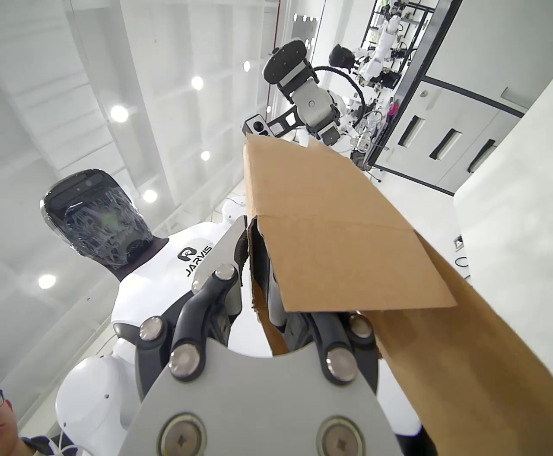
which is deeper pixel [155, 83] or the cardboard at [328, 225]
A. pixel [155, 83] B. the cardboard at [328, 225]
A
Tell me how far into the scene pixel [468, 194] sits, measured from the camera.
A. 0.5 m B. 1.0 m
A
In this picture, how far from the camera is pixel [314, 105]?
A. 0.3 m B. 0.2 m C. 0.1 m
A
